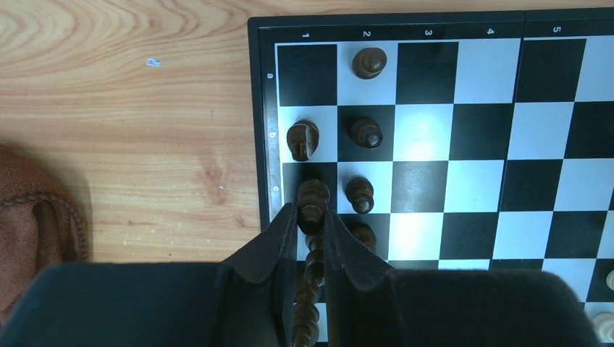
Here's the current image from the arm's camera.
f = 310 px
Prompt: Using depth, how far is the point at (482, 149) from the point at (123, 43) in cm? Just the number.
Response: 21.5

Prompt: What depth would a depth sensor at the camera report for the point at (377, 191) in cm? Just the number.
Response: 18.3

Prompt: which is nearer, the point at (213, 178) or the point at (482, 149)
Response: point at (482, 149)

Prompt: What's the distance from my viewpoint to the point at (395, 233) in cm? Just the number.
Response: 18.9

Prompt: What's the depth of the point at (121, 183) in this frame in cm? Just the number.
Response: 20.4

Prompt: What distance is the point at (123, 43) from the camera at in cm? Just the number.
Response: 18.0

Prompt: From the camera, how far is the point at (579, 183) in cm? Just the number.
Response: 17.8

